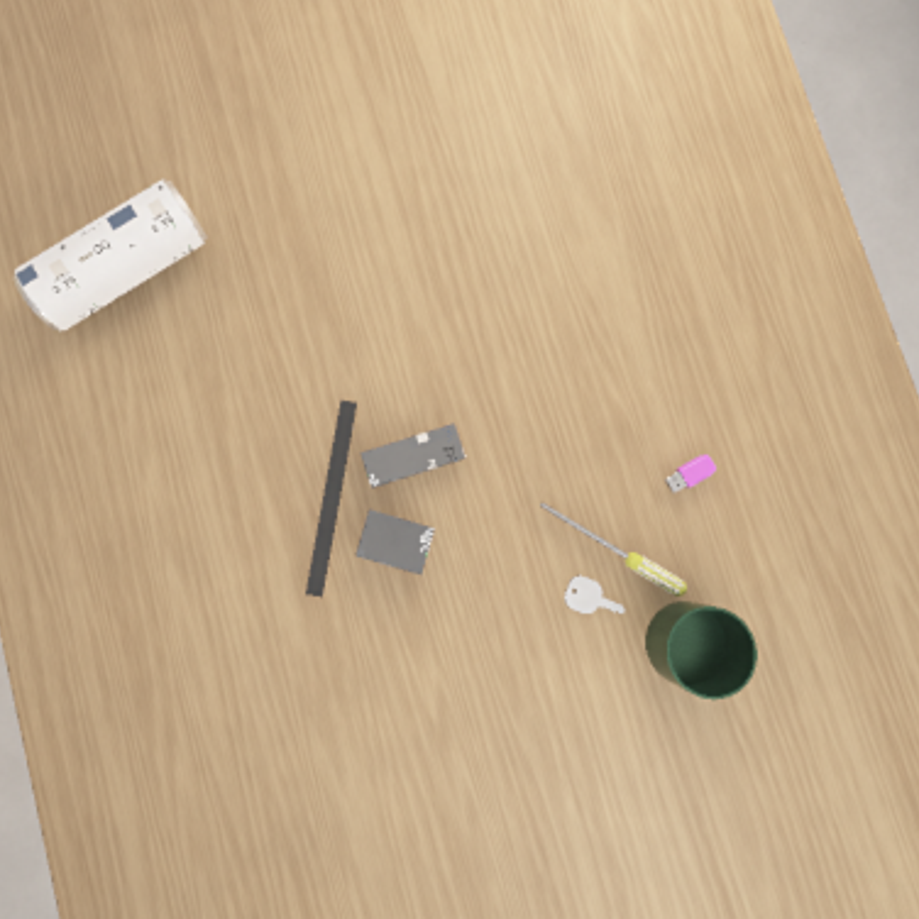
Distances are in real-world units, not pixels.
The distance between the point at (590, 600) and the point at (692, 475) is 12.2 cm.
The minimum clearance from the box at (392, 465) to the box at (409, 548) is 1.6 cm.
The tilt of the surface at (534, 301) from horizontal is 0°.
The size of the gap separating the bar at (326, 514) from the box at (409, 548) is 2.0 cm.
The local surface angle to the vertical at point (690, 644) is 90°.
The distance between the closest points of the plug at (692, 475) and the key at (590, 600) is 8.9 cm.
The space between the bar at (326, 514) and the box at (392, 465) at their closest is 1.0 cm.
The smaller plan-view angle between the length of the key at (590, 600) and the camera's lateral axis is 22°.
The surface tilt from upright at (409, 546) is 90°.
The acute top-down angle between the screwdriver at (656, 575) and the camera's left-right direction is 31°.
